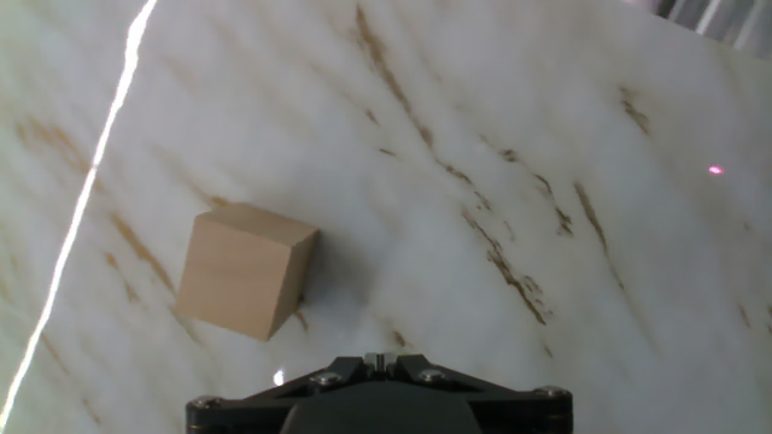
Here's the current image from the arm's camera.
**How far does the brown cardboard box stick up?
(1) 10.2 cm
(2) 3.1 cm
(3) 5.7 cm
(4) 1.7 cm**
3

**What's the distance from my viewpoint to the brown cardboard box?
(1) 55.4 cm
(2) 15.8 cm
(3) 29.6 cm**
3

